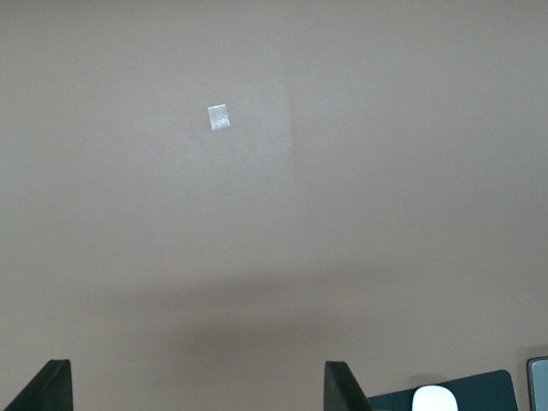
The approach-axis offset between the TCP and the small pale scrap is 40.7 cm.
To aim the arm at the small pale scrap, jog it 0.0 cm right and 15.2 cm up.
